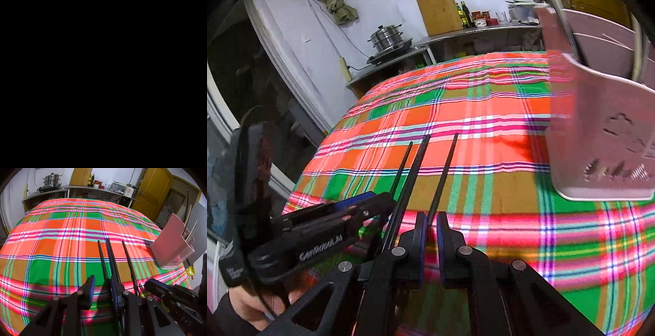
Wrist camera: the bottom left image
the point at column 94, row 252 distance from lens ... 6.2 inches
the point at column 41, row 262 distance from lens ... 4.4 inches
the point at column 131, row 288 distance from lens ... 5.1 inches
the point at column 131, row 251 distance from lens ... 7.3 inches
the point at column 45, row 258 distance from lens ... 4.6 inches
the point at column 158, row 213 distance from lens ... 90.3 inches
